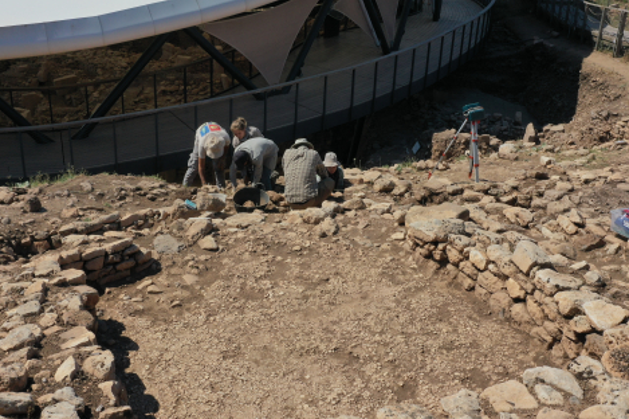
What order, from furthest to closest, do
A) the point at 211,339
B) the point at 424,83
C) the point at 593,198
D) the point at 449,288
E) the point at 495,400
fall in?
the point at 424,83
the point at 593,198
the point at 449,288
the point at 211,339
the point at 495,400

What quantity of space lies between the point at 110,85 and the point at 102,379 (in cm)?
1366

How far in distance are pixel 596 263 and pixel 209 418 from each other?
5.11 meters

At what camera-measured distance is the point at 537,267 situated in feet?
22.5

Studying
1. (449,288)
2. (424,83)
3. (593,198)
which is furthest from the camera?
(424,83)

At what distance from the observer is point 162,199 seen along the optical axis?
977 cm

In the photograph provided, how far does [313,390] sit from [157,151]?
7.93 m

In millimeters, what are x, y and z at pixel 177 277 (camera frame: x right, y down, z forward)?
(-1591, 786, 7581)

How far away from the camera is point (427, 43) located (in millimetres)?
17500

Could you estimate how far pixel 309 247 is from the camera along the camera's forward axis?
8342 millimetres

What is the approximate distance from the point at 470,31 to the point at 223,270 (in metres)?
15.2

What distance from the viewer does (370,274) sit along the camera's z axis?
783cm

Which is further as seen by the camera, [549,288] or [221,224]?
[221,224]

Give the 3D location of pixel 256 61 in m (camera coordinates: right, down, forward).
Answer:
(-1.31, -3.38, 14.68)

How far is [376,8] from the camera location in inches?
757

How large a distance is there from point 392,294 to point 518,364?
1651mm

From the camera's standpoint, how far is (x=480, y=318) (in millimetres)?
7082

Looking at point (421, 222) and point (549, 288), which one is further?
point (421, 222)

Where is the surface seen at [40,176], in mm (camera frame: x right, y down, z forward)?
(-5035, -607, 11926)

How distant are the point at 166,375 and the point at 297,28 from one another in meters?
10.7

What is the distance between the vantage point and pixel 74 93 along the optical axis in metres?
16.2

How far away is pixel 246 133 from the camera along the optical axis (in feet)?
36.0

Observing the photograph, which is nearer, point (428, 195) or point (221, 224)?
point (221, 224)
